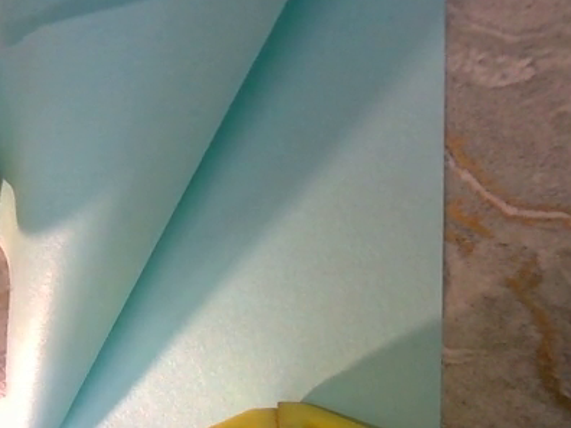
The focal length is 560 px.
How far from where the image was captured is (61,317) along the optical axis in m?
0.117

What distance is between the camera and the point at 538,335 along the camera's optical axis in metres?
0.066

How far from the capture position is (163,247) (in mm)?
99

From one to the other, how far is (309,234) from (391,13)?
0.104 feet

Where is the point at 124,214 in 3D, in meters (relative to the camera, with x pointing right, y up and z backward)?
(-0.029, 0.000, -0.099)

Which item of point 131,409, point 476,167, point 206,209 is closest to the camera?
point 476,167

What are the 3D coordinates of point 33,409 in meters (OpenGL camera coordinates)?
(-0.062, -0.048, -0.136)

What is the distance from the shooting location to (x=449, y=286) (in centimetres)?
7.1

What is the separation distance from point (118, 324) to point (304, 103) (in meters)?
0.063

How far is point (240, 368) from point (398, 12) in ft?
0.204

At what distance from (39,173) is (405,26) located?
0.075 m

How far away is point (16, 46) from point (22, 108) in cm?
1.3

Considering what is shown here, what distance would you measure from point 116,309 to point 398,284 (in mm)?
60

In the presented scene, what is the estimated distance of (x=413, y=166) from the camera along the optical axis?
7.0 centimetres

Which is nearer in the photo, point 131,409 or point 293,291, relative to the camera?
point 293,291

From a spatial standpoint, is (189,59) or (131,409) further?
(131,409)

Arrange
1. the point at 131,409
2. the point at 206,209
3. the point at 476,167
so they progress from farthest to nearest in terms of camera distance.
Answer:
the point at 131,409, the point at 206,209, the point at 476,167

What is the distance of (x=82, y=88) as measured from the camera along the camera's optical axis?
98 millimetres

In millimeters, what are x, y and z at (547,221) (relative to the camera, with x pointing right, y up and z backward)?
(29, -1, -63)

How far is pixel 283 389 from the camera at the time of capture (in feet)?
0.303

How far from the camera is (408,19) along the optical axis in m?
0.066

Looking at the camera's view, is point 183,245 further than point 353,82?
Yes

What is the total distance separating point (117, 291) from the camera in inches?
4.24
